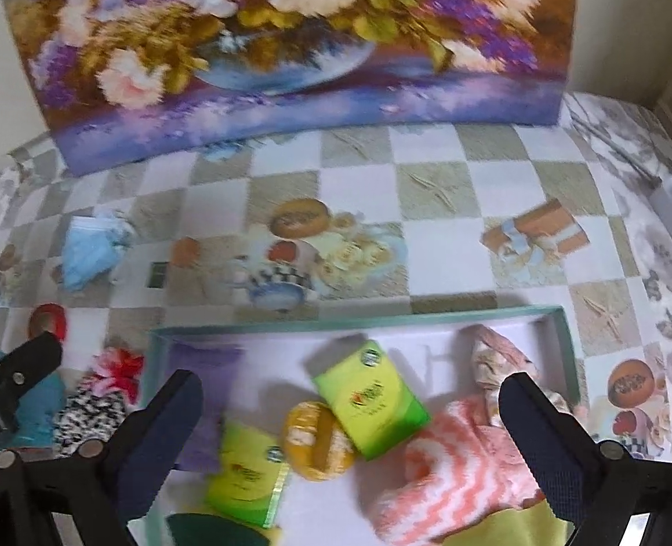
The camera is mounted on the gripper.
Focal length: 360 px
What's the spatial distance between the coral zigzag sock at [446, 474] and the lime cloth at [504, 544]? 5.8 cm.
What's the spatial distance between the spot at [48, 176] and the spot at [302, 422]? 50.7 cm.
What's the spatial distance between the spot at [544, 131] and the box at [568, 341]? 23.0 cm.
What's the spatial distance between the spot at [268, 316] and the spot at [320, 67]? 22.1 cm.
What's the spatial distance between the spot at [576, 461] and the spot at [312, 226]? 25.4 cm.
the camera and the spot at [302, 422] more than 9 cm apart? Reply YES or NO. YES.
